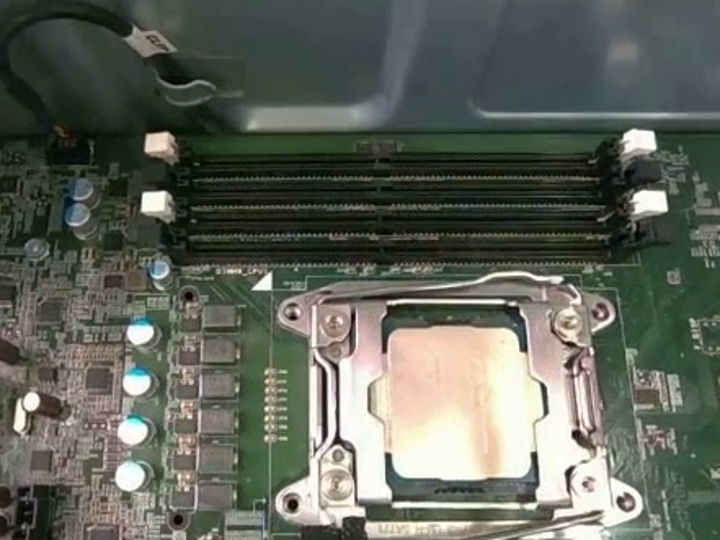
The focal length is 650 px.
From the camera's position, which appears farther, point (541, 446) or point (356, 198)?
point (356, 198)

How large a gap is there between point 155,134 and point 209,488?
0.348ft

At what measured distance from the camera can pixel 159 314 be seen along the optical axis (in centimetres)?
19.4

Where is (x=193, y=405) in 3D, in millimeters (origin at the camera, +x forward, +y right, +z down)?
(184, -48, 39)

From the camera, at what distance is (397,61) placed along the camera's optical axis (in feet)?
0.630

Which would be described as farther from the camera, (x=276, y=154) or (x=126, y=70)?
(x=276, y=154)

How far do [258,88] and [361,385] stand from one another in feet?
0.317

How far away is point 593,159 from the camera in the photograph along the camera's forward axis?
219mm

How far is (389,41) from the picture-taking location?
185 millimetres

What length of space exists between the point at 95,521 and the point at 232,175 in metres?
0.112

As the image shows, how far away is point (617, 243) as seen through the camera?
0.204m

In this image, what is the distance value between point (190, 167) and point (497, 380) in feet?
0.370

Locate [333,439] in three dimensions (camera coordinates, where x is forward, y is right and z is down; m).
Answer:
(0.181, -0.007, 0.048)

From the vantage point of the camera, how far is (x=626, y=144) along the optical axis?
0.209 metres

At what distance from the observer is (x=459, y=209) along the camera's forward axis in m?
0.212

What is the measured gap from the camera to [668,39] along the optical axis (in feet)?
0.618

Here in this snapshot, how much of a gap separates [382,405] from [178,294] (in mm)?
71

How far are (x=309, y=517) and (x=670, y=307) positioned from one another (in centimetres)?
12.7

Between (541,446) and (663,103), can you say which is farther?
(663,103)

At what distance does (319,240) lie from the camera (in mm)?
204

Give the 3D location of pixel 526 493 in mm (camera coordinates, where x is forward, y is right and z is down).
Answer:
(181, 46, 62)
